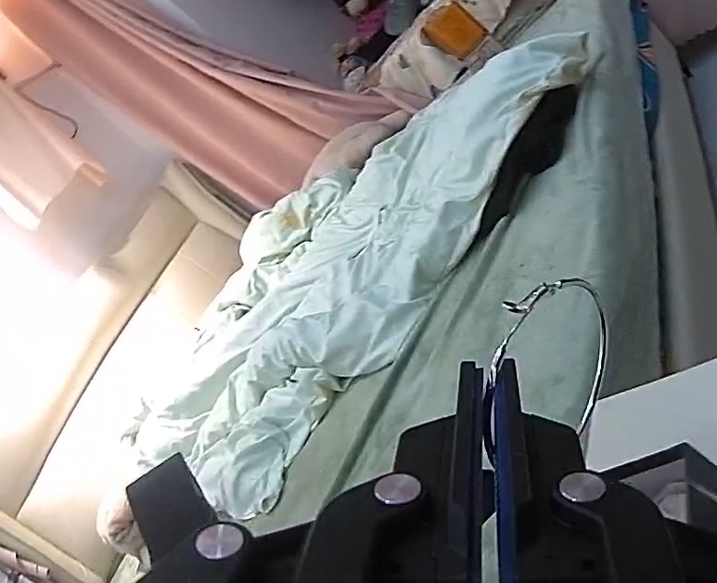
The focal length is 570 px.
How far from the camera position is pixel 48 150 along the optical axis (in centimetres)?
223.3

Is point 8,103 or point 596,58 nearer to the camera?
point 596,58

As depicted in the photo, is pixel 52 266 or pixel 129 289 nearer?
pixel 52 266

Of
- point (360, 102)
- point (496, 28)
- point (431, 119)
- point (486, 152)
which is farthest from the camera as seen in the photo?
point (360, 102)

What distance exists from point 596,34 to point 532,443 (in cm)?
112.2

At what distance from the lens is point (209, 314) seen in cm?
166.9

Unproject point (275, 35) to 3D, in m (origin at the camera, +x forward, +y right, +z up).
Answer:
(2.301, -0.399, 1.090)

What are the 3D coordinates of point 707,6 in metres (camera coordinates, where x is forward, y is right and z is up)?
(1.248, 0.965, 0.812)

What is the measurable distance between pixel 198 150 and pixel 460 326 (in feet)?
6.714

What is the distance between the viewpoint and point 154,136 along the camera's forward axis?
252.7 cm

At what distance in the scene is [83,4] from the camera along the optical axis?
2.054m

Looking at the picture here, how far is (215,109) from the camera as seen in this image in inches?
90.72

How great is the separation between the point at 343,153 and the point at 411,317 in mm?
1125

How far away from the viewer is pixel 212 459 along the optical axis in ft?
3.840

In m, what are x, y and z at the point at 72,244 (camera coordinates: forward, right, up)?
(2.275, -1.267, 0.169)

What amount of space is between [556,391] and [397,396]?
31.1cm

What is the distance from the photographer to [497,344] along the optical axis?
640mm

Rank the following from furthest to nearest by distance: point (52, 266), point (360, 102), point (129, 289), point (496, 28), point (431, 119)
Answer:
point (129, 289) > point (52, 266) > point (360, 102) > point (496, 28) > point (431, 119)

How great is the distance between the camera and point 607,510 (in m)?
0.070

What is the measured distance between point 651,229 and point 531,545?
719 millimetres

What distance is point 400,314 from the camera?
86.7 centimetres

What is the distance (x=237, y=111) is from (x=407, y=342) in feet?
5.735
